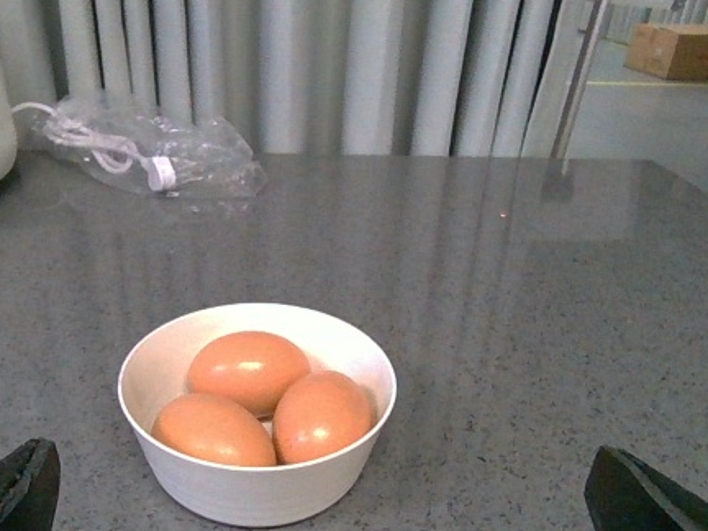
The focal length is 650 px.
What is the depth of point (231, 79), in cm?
69.7
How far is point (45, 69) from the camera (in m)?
0.681
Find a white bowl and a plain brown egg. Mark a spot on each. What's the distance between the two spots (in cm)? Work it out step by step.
White bowl: at (228, 494), depth ≈ 24.6 cm
Plain brown egg: at (210, 428), depth ≈ 25.8 cm
Difference across the image ≈ 2.4 cm
Depth difference = 25.8 - 24.6 = 1.2 cm
Total distance = sqrt(difference across the image^2 + depth difference^2) = sqrt(2.4^2 + 1.2^2) = 2.7 cm
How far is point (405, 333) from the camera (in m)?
0.399
